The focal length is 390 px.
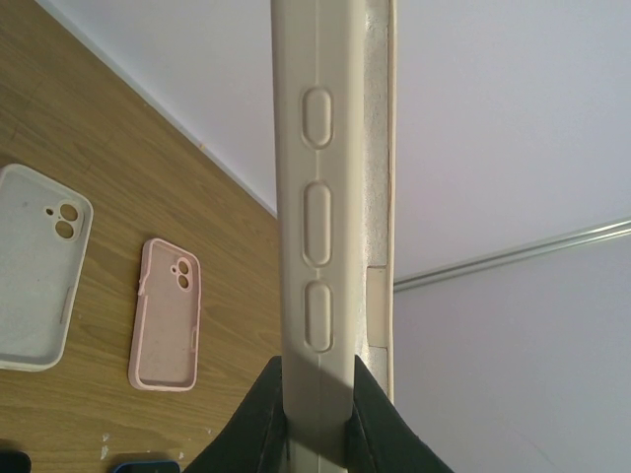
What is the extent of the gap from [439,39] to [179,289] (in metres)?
0.42

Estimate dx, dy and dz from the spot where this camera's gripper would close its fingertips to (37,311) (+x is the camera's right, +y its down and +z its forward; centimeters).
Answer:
(-20.7, 1.9, 19.0)

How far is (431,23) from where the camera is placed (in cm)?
44.0

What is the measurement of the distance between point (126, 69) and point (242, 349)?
1.236ft

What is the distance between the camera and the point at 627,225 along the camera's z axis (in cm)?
82.9

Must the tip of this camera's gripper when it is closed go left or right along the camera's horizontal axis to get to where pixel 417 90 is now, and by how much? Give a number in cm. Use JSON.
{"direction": "right", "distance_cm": 13.8}

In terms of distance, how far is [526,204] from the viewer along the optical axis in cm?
76.4

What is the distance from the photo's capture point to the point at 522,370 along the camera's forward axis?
81.5 cm

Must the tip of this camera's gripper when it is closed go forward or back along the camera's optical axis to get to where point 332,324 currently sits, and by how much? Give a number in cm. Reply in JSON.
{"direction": "back", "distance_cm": 3.8}

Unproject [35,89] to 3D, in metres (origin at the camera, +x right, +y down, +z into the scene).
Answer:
(-0.249, -0.136, 0.343)

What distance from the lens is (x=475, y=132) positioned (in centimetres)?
58.9

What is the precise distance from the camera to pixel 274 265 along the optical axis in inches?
25.35

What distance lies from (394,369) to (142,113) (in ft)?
2.54

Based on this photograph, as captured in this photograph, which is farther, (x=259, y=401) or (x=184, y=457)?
(x=184, y=457)

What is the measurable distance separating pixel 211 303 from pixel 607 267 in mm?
836

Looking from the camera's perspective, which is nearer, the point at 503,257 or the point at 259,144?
the point at 259,144

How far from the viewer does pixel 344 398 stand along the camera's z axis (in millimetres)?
60

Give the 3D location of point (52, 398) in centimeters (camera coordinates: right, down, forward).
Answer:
(-19.2, 11.6, 28.1)

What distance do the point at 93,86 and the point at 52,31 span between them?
57 mm

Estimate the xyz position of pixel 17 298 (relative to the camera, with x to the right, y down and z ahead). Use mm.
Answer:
(-214, 41, 276)

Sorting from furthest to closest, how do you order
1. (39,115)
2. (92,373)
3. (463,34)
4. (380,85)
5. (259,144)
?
1. (259,144)
2. (463,34)
3. (39,115)
4. (92,373)
5. (380,85)

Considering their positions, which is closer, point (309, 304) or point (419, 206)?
point (309, 304)

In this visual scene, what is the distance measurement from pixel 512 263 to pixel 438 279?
0.576 ft

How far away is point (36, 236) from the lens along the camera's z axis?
0.30 meters

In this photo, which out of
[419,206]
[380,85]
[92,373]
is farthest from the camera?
[419,206]

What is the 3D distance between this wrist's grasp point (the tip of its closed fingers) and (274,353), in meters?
0.49

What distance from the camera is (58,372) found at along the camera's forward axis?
0.953 feet
